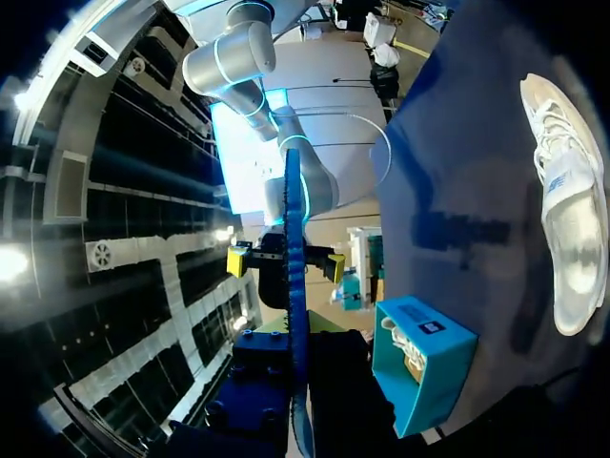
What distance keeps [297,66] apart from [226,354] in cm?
748.2

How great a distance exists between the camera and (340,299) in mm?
1837

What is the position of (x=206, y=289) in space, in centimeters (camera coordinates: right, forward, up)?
(-279.6, 523.0, -161.6)

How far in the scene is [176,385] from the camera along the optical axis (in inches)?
125.17

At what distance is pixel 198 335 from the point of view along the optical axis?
4530 millimetres

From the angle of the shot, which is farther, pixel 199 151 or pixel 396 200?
pixel 199 151

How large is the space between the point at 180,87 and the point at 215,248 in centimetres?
535.8

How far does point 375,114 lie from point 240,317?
714.1cm

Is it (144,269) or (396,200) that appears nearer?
(396,200)

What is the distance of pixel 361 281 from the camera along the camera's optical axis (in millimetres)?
1722

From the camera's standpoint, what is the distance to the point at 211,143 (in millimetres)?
5782

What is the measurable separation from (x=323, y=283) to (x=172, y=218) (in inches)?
162.17

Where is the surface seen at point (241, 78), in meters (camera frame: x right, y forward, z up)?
(-0.118, 0.292, 0.300)

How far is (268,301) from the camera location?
0.954 feet

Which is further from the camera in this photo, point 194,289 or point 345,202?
point 194,289

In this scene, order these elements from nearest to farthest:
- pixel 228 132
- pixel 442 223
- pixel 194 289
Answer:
pixel 442 223, pixel 228 132, pixel 194 289

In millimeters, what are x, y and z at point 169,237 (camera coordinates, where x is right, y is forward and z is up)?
(-3264, 4158, -79)

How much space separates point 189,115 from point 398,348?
22.679ft

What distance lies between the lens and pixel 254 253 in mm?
267

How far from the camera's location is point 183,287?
14.422ft

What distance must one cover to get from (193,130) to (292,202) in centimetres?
670.8

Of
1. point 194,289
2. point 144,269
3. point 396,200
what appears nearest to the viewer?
point 396,200

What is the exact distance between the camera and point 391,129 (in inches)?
24.88
